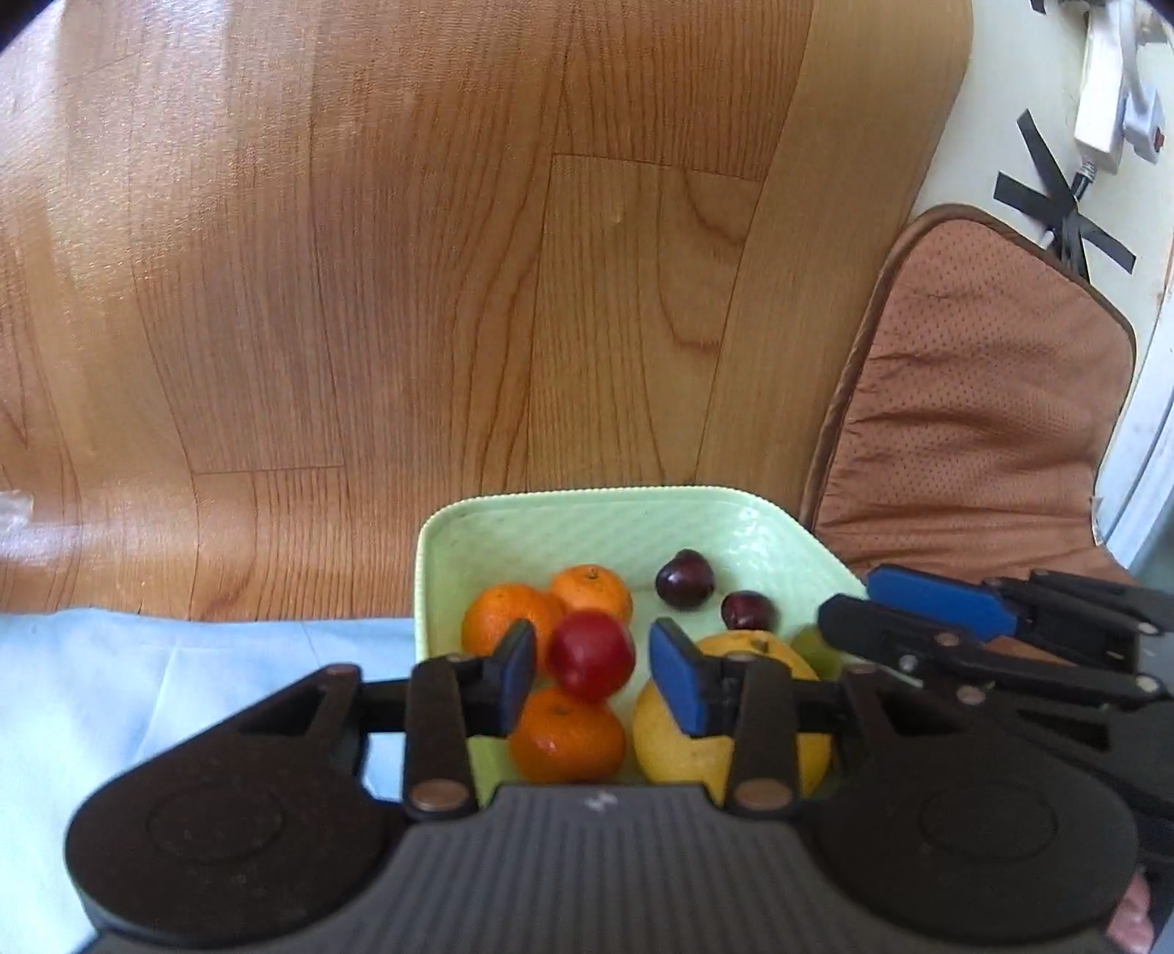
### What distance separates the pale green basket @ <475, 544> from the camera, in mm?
Approximately 233 millimeters.

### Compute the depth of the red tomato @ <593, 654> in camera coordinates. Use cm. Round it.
Looks like 14 centimeters.

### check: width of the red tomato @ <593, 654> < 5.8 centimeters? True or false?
True.

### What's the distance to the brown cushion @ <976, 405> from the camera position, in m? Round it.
The depth is 0.27 meters.

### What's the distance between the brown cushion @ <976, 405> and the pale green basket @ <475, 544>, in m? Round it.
That's roughly 0.29 meters.

